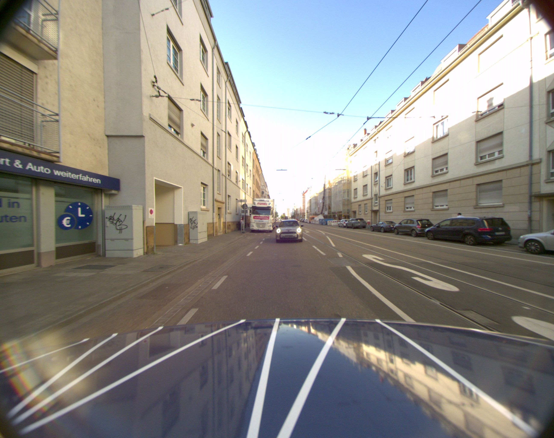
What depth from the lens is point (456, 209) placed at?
16.4 metres

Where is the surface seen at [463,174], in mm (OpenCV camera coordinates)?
(15001, -3802, 15748)

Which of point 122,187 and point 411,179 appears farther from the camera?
point 411,179

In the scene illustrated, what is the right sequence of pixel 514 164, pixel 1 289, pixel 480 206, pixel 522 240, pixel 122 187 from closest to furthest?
pixel 1 289 → pixel 122 187 → pixel 522 240 → pixel 514 164 → pixel 480 206

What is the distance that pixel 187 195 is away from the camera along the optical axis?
35.4 feet

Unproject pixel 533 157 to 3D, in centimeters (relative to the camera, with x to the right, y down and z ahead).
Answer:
(1497, -375, 1140)

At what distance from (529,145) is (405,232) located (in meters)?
8.73

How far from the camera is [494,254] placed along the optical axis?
8.79m

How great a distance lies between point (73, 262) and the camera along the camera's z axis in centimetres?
625

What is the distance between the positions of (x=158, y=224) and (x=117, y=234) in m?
3.53

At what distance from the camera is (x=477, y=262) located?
6944 millimetres

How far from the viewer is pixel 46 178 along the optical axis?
5.09 m

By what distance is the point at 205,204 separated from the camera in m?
14.0

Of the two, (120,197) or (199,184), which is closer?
(120,197)

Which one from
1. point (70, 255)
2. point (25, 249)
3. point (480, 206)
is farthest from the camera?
point (480, 206)

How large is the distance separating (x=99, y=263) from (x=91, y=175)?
10.1ft

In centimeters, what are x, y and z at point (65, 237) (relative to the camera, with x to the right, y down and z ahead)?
(-684, 54, 624)

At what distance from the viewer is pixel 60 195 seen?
22.9 feet

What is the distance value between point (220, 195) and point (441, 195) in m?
20.3

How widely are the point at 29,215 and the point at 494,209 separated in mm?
23091

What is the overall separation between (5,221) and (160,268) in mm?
3584

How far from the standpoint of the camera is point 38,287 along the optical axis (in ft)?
14.3

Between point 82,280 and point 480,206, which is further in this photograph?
point 480,206
